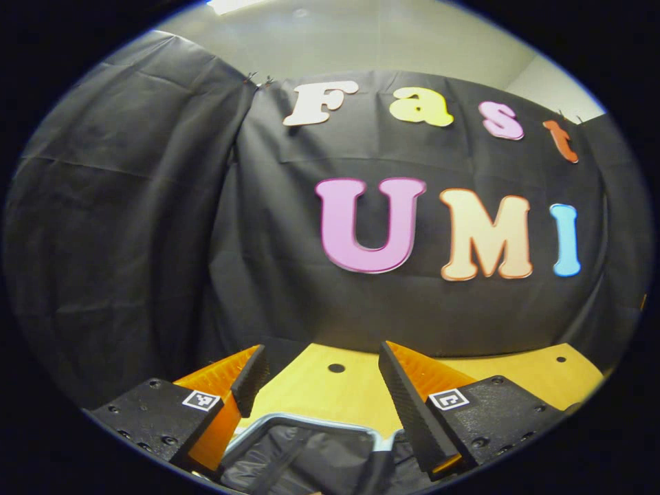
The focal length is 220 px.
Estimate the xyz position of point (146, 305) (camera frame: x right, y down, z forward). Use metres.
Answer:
(-0.503, 0.179, 0.428)

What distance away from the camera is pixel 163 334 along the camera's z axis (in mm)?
468

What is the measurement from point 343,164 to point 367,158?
0.078 m

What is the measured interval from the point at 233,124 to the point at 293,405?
3.391 feet

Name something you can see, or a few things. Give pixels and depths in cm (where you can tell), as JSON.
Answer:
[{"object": "suitcase", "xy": [305, 451]}, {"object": "tabletop", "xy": [333, 389], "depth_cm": 42.9}]

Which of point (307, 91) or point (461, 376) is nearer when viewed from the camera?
point (461, 376)

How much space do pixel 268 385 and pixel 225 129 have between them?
948 mm

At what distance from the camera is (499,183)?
0.503 metres

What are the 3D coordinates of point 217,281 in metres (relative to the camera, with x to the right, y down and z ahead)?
(-0.396, 0.135, 0.695)

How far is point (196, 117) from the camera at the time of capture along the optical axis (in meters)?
0.510

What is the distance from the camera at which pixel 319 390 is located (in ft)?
1.394

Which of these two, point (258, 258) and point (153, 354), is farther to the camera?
point (258, 258)

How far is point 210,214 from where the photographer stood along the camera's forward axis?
2.219 ft

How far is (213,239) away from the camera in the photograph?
701mm

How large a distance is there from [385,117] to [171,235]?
79.7cm

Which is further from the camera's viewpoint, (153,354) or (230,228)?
(230,228)

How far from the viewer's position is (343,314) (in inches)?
25.26

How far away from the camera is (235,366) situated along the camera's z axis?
0.333ft
